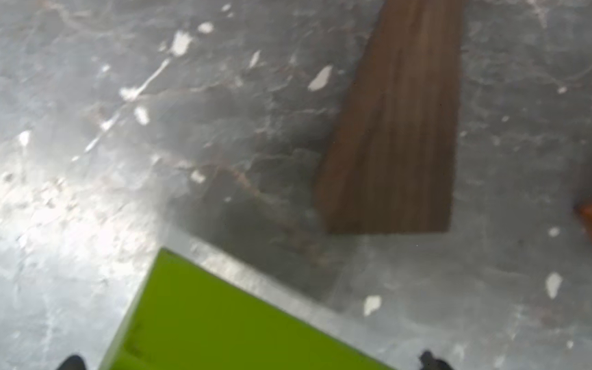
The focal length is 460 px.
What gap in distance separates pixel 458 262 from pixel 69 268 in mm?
107

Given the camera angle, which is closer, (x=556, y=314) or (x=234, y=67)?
(x=234, y=67)

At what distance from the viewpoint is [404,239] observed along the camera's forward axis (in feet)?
0.430

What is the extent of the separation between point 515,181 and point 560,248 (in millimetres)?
23

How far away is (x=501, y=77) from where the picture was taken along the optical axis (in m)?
0.118

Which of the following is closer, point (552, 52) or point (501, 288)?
point (552, 52)

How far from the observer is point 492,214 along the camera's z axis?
130 mm

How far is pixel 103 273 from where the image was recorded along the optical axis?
129 mm

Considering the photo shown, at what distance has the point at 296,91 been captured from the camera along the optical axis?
0.116m

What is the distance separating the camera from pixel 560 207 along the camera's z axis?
0.131 meters

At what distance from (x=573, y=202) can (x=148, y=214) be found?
0.375ft

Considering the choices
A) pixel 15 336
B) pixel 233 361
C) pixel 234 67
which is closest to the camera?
pixel 233 361

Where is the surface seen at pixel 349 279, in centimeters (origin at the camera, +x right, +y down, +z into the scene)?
(1.4, 2.3, 13.4)

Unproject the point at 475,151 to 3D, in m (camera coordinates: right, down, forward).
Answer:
(0.047, -0.009, 0.124)

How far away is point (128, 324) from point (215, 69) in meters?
0.060

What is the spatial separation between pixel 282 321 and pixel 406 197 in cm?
3.4

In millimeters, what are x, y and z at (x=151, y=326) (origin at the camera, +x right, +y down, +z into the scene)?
(-24, 21, 77)

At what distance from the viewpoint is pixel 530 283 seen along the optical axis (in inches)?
5.42

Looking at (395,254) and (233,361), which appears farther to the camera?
(395,254)

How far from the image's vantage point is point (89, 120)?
0.377 ft

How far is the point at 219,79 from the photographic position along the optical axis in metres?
0.114

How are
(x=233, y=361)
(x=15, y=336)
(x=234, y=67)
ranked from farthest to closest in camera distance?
(x=15, y=336)
(x=234, y=67)
(x=233, y=361)
